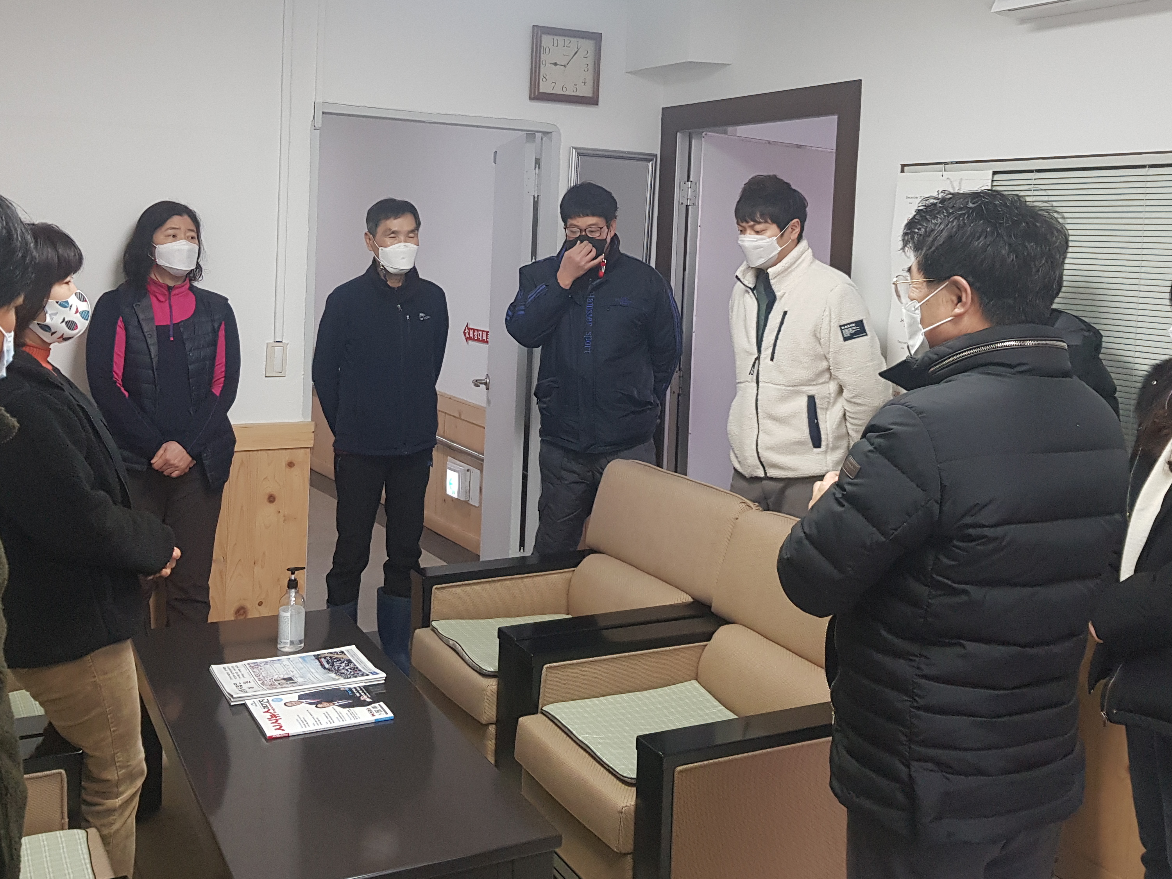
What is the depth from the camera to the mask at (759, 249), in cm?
344.0
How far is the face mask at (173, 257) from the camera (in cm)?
355.0
